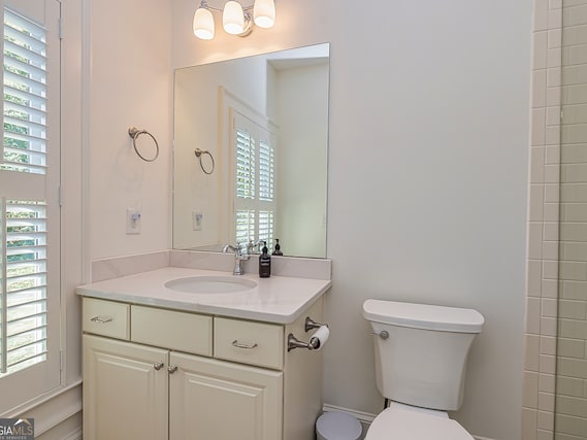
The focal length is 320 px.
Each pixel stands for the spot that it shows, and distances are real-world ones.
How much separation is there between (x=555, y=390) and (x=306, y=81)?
5.64 feet

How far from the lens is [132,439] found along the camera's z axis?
4.29 feet

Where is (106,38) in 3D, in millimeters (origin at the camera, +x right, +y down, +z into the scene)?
(-894, -871, 1537)

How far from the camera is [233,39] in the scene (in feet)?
5.91

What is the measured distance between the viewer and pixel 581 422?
1182 millimetres

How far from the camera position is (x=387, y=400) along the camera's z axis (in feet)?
4.61

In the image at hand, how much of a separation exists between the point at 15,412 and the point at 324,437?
1.20 m

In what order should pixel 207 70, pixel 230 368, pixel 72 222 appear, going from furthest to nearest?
1. pixel 207 70
2. pixel 72 222
3. pixel 230 368

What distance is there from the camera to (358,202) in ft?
5.13

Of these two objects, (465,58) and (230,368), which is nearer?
(230,368)

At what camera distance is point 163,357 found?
125 centimetres

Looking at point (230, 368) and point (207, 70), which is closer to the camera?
point (230, 368)

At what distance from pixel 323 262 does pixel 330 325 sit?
0.33m

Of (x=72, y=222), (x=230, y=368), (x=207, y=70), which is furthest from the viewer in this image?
(x=207, y=70)

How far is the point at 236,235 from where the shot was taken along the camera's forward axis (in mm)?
1806

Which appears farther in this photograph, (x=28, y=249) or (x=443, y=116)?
(x=443, y=116)

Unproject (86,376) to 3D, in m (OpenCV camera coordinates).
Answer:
(-0.90, 0.68, 1.40)

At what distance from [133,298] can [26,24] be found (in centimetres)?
110

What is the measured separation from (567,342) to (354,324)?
0.84 m

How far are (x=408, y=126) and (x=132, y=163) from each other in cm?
142

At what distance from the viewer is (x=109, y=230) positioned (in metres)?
1.57

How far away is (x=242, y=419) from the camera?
1.12m

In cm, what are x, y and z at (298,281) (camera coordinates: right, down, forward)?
(3, 30, 156)
